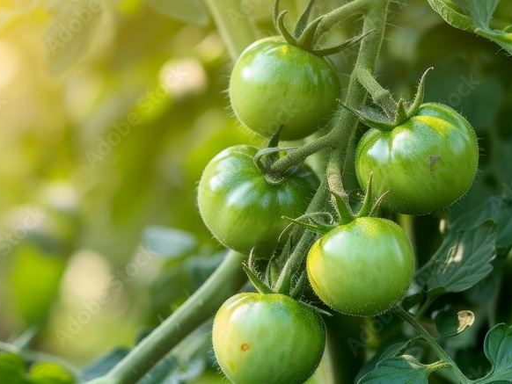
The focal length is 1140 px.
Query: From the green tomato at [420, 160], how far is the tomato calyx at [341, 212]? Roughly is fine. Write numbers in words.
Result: five centimetres
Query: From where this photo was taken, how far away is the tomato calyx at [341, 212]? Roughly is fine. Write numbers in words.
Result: fifty-four centimetres
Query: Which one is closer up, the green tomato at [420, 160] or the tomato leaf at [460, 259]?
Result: the green tomato
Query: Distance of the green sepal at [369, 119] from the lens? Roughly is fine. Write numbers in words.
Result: fifty-six centimetres
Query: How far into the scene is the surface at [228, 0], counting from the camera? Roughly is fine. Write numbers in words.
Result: eighty-two centimetres
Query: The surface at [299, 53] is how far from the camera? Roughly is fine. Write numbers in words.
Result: sixty-one centimetres
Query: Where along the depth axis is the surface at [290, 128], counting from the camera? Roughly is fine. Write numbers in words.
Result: sixty-two centimetres
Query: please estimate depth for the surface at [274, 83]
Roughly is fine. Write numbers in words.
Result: sixty centimetres
